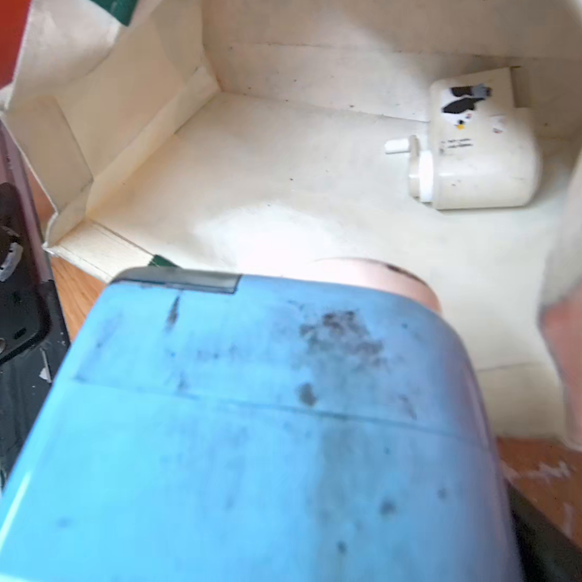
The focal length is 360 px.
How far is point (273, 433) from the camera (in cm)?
5.8
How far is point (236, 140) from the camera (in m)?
0.324
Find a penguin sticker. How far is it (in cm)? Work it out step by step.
Position in the image: (465, 96)
Endpoints: (450, 118), (475, 85)
Span in the image = √((475 − 450)² + (118 − 85)²) = 41 px
Physical span ≈ 2.8 cm
Distance = focal length × physical span ÷ span in the image = 360 × 2.8 ÷ 41 = 24.6 cm
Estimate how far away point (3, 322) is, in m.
0.300
